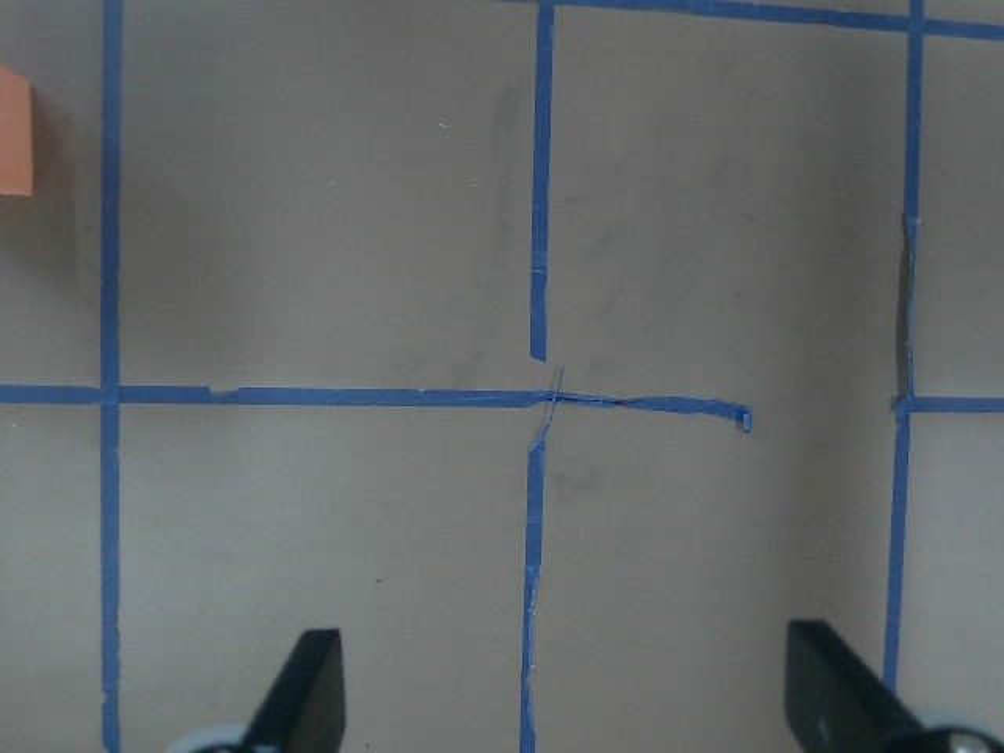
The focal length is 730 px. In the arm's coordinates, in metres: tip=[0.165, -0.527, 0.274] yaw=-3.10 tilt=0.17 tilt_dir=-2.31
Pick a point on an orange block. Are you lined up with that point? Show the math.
Orange block: pixel (16, 90)
Where the gripper would land: (474, 483)
Gap right in the picture: about -0.243 m
Gap up in the picture: about 0.220 m
Picture right, in the arm's axes = (cos(yaw), sin(yaw)) = (cos(-3.10), sin(-3.10)) = (-0.999, -0.042)
Picture up, in the arm's axes = (-sin(yaw), cos(yaw)) = (0.042, -0.999)
Move = gap right * picture right + gap up * picture up = -0.243 * (-0.999, -0.042) + 0.220 * (0.042, -0.999) = (0.252, -0.210) m
New position = tip + move = (0.165, -0.527) + (0.252, -0.210) = (0.417, -0.737) m
Distance to move = sqrt(0.252^2 + (-0.210)^2) = 0.328 m
Lined up (within 0.02 m)? 0.328 >= 0.02, so no
